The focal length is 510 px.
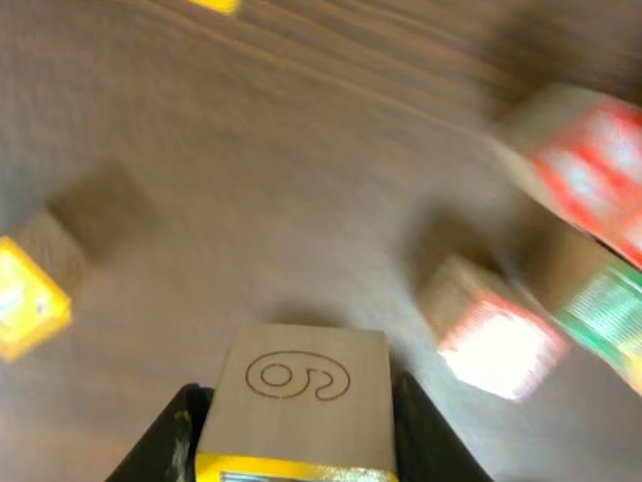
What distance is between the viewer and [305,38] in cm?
15.6

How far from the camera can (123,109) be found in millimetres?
158

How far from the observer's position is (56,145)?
160mm

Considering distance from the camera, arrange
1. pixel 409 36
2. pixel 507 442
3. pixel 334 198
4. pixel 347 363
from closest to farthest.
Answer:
pixel 347 363, pixel 409 36, pixel 334 198, pixel 507 442

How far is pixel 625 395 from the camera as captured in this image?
240 millimetres

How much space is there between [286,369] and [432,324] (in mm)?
116

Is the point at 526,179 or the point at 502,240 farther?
the point at 502,240

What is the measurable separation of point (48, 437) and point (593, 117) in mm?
239

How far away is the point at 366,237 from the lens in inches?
7.42

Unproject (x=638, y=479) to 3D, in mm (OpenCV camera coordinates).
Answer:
(160, 121, 267)

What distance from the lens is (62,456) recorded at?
0.219 metres

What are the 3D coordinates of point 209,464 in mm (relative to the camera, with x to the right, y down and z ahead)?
(-16, 33, 73)

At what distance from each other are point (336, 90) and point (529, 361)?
115 mm

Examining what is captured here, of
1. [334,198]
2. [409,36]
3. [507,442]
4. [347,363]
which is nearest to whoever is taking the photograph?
[347,363]

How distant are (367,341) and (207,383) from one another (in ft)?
0.445

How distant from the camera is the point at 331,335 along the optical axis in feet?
0.308

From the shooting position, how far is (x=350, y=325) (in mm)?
205

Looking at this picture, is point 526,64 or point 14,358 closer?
point 526,64

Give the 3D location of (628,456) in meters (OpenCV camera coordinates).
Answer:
(0.150, 0.106, 0.258)

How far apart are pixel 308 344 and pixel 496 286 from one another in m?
0.110

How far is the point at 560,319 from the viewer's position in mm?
180

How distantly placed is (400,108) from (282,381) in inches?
4.47
